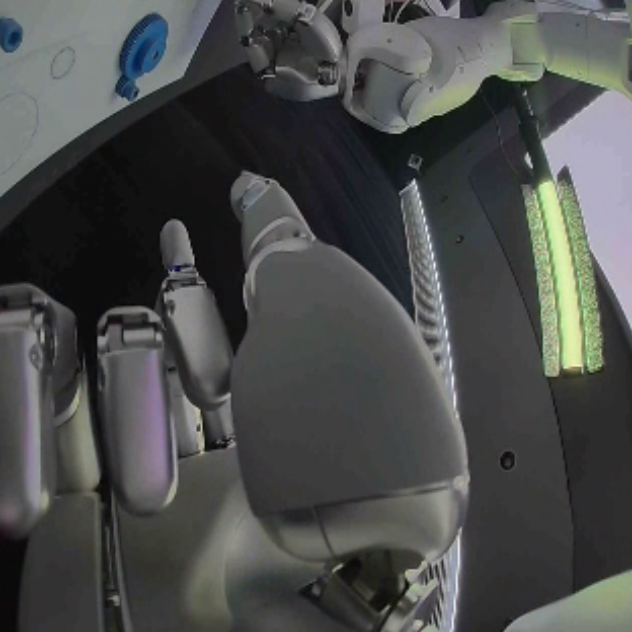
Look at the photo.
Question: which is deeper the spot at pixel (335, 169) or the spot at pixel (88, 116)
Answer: the spot at pixel (335, 169)

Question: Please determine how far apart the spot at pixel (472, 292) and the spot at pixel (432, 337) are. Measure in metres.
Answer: about 0.35 metres

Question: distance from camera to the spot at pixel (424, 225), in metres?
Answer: about 2.26 metres

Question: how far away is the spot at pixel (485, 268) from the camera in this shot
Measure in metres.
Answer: about 1.66 metres

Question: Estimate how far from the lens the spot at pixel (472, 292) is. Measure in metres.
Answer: about 1.65 metres

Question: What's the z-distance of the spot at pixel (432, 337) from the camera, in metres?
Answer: about 1.71 metres

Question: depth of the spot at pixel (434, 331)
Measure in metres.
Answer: about 1.73 metres

